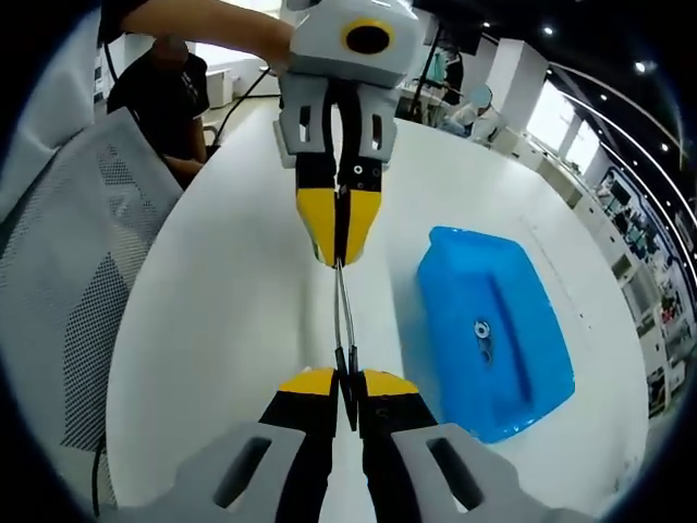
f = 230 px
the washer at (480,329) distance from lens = 7.1in
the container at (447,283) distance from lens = 6.3in
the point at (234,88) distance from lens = 115.5in
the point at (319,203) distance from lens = 4.9in
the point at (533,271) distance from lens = 7.1in
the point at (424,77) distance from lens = 49.4in
